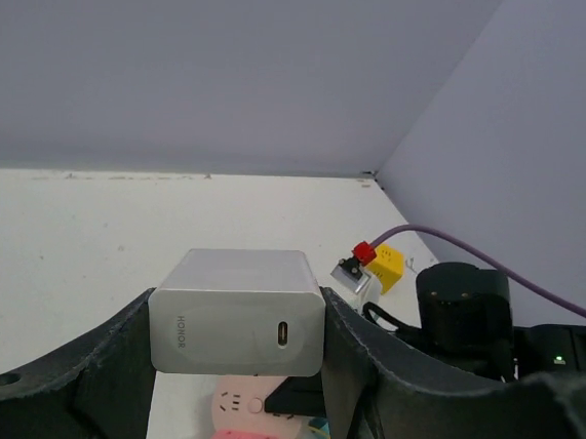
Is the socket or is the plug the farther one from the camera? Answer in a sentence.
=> Of the pair the socket and the plug, the one farther out is the socket.
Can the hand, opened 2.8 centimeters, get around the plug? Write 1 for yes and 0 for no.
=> 0
